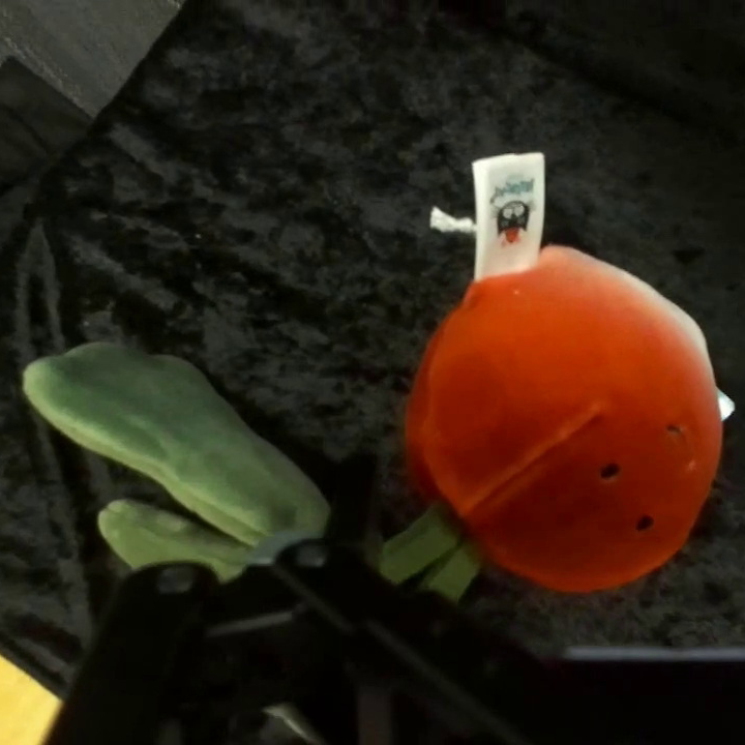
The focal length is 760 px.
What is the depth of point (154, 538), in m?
0.199
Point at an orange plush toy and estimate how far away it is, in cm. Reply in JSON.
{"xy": [566, 414], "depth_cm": 14.8}
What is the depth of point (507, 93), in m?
0.207
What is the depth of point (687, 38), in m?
0.199
